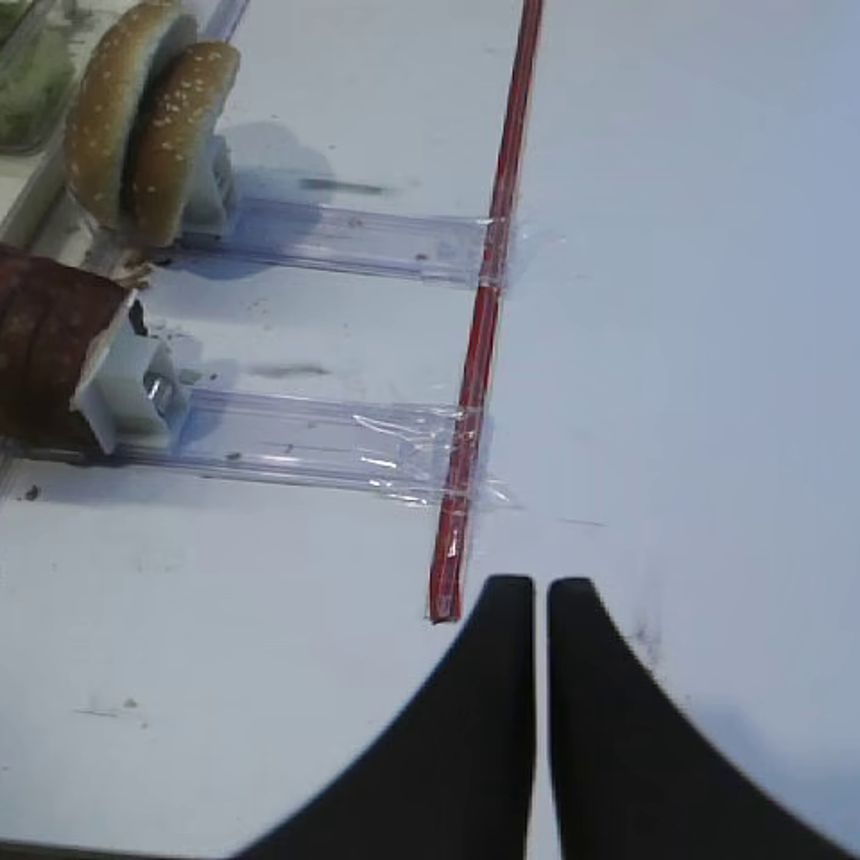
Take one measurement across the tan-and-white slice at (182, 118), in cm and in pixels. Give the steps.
Actual span ≈ 7.1 cm
Endpoints: (178, 234), (185, 50)
Apparent span = √((185 − 178)² + (234 − 50)²) = 184 px
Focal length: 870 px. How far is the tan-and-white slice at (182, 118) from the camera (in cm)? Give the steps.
Distance from the camera = focal length × actual span / apparent span = 870 × 7.1 / 184 = 33.6 cm
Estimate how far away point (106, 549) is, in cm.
29.6
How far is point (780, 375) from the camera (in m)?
0.368
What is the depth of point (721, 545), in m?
0.317
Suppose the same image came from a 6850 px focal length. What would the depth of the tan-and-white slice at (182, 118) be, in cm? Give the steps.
Distance from the camera = focal length × actual span / apparent span = 6850 × 7.1 / 184 = 264.3 cm
